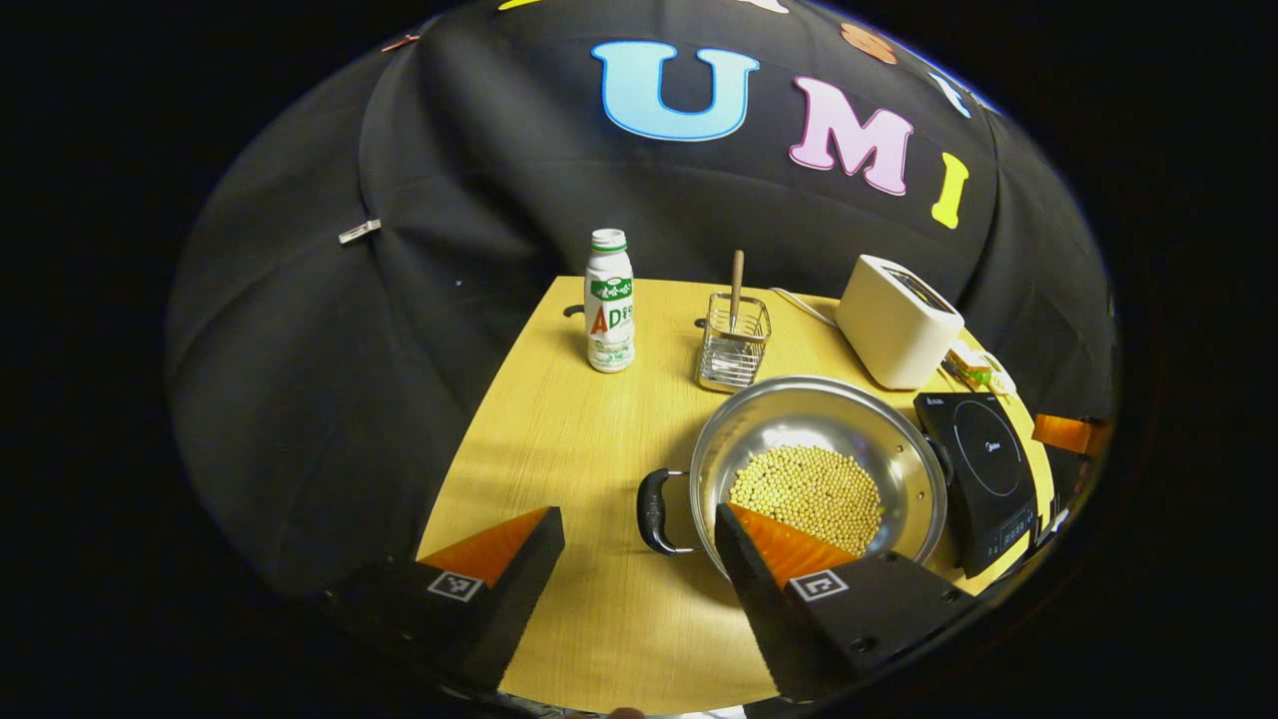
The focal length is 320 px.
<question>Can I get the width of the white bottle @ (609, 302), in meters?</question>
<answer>~0.056 meters</answer>
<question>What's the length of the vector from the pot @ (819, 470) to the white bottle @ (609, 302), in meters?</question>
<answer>~0.320 meters</answer>
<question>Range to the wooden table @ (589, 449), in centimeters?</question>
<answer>~33.3 centimeters</answer>
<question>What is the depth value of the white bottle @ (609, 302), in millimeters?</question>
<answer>~352 millimeters</answer>
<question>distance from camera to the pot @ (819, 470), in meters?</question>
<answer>~0.307 meters</answer>
